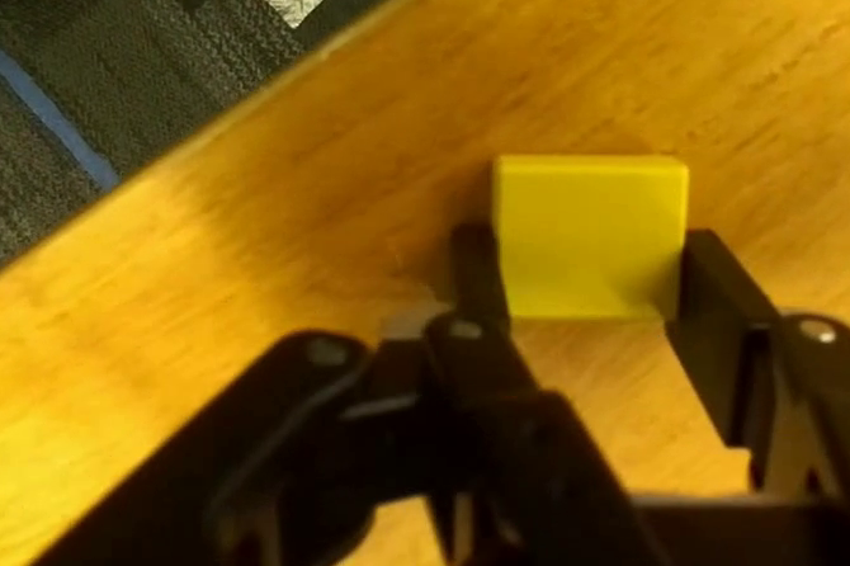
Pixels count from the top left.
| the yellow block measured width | 3.2 cm |
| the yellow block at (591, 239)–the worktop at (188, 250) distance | 7.1 cm |
